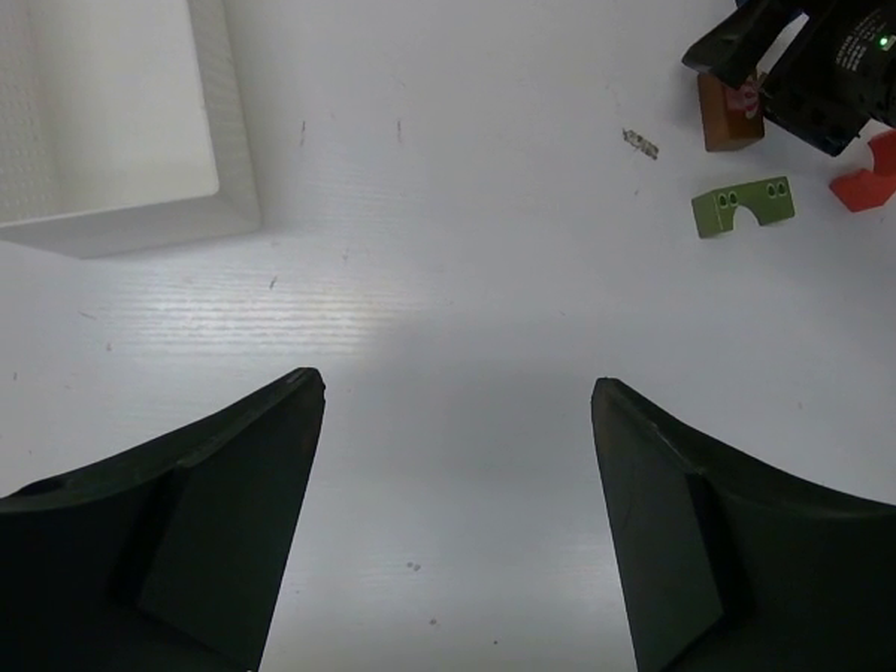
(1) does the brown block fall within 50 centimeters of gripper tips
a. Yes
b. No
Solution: a. Yes
